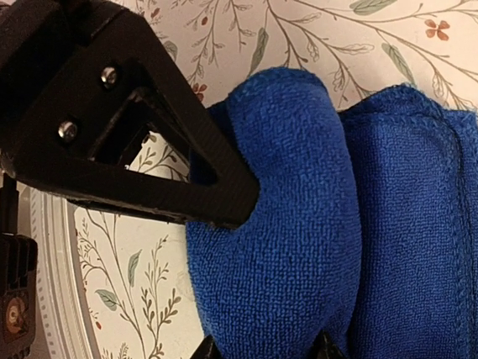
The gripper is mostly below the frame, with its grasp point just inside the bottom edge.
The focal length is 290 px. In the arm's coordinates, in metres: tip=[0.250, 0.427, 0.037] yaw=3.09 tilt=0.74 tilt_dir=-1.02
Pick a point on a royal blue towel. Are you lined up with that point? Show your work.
Royal blue towel: at (275, 281)
Going straight down, the gripper lands at: (267, 346)
Error right in the picture ≈ 0.013 m
Error up in the picture ≈ 0.027 m
Picture right, in the arm's axes = (cos(yaw), sin(yaw)) = (cos(3.09), sin(3.09)) = (-0.999, 0.052)
Picture up, in the arm's axes = (-sin(yaw), cos(yaw)) = (-0.052, -0.999)
Move = error right · picture right + error up · picture up = 0.013 · (-0.999, 0.052) + 0.027 · (-0.052, -0.999) = (-0.014, -0.026) m
Target = tip + move = (0.250, 0.427) + (-0.014, -0.026) = (0.236, 0.401) m
Distance to move = √((-0.014)² + (-0.026)²) = 0.030 m
Lined up (within 0.02 m)? 0.030 ≥ 0.02, so no
